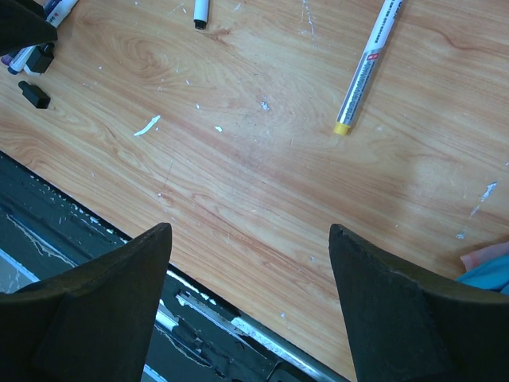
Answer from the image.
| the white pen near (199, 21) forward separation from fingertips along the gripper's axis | 17 centimetres |
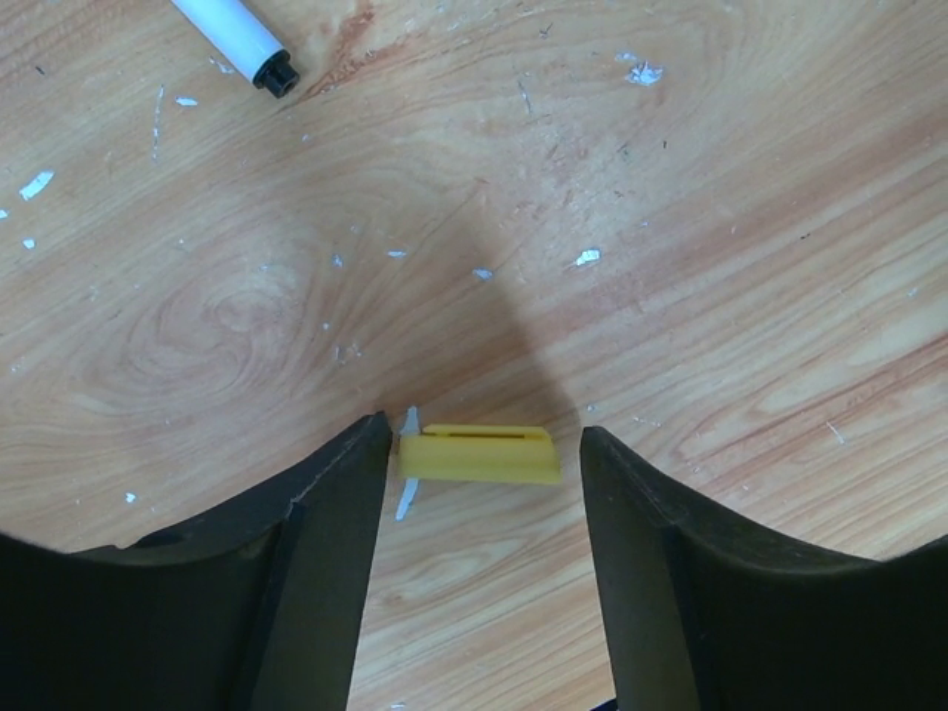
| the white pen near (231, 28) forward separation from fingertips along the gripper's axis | 4 centimetres |
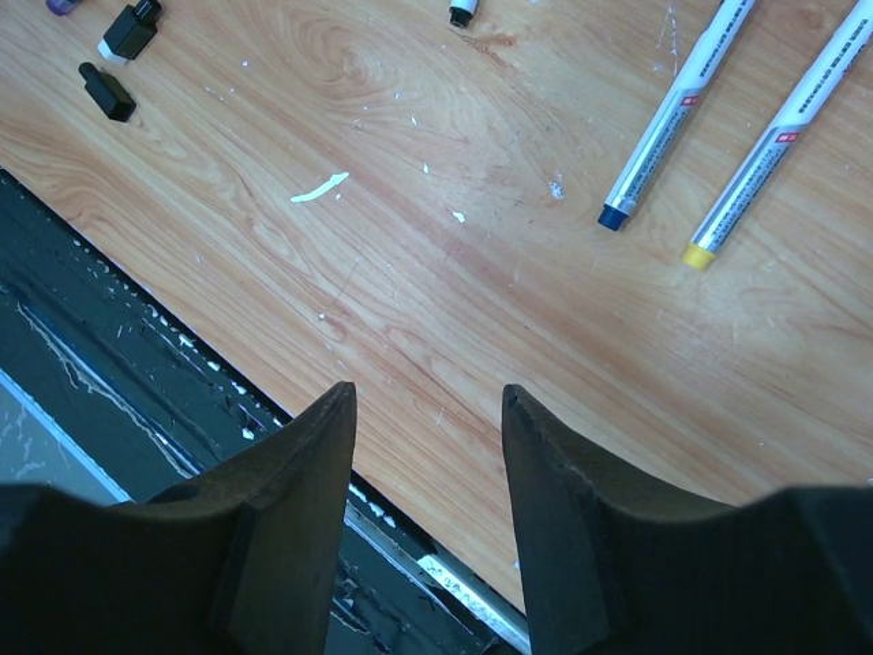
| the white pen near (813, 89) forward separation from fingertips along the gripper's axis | 9 centimetres |
